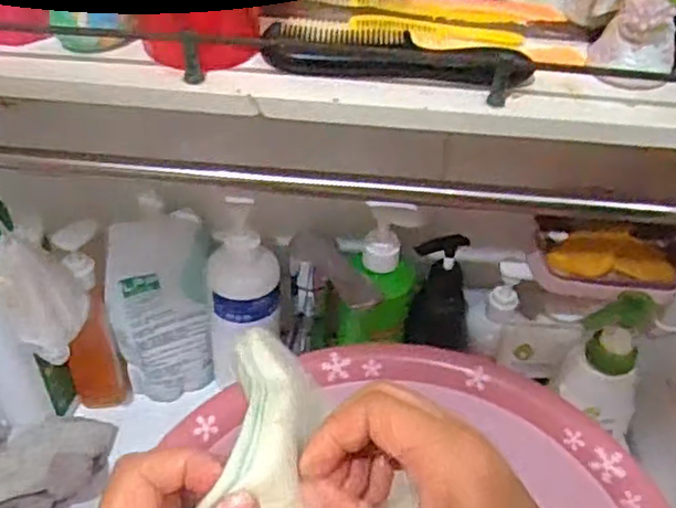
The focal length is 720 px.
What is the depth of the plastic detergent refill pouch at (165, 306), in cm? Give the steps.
Edges: (160, 215), (165, 401)
Physical span across the view ≈ 17.4 cm
Apparent span = √((165 − 160)² + (401 − 215)²) = 186 px
Distance from the camera = focal length × physical span / apparent span = 720 × 17.4 / 186 = 67.4 cm
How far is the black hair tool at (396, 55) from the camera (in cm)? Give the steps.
Edges: (262, 47), (534, 65)
Physical span across the view ≈ 17.9 cm
Apparent span = √((534 − 262)² + (65 − 47)²) = 273 px
Distance from the camera = focal length × physical span / apparent span = 720 × 17.9 / 273 = 47.2 cm
